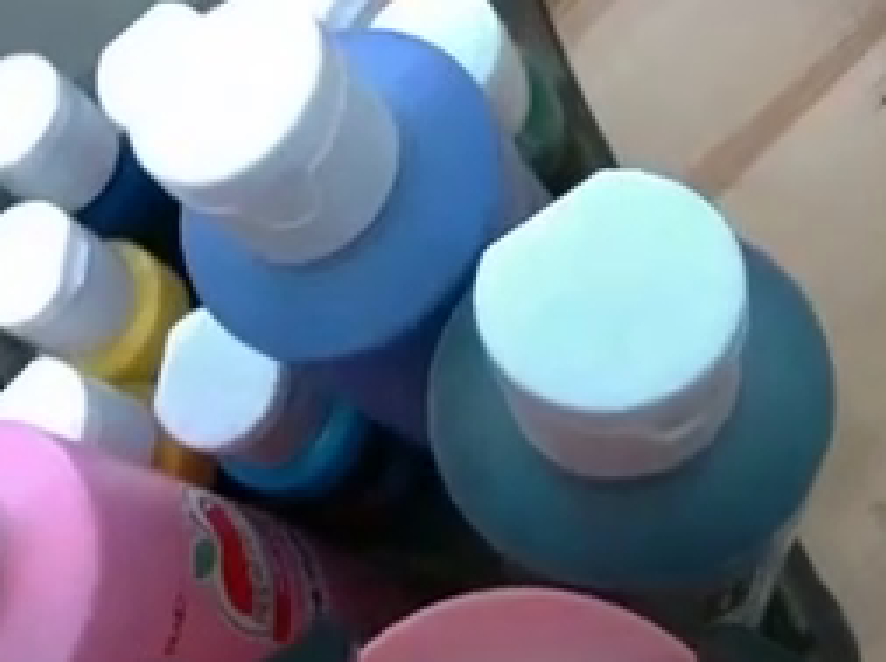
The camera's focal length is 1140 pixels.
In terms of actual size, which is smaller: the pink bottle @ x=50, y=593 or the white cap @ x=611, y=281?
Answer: The white cap
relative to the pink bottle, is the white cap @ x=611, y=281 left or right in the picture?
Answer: Right
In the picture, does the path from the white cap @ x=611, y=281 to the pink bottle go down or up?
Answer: Down
